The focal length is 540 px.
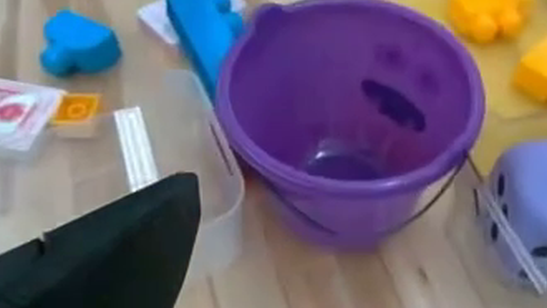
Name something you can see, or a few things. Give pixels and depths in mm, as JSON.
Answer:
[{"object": "cup", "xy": [348, 120], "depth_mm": 446}]

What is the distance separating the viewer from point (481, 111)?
31.0cm

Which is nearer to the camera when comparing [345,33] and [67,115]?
[345,33]

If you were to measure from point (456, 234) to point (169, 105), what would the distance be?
0.900 feet

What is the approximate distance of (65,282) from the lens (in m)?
0.071

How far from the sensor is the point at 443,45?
35.4 centimetres

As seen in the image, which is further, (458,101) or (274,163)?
(458,101)

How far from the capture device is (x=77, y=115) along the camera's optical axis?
1.550 ft

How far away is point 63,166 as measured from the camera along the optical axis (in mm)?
467

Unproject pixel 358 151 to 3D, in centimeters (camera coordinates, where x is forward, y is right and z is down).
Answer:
(45.2, 7.3, -0.2)

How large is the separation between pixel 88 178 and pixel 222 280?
145 mm

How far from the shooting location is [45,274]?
7.1 cm

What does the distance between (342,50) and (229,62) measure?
100mm

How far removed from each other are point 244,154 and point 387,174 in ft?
0.579

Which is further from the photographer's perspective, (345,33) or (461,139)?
(345,33)

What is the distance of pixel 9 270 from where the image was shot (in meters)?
0.072

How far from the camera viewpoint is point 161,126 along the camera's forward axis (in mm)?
490

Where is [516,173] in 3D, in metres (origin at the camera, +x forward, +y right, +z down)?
(0.349, 0.164, 0.013)
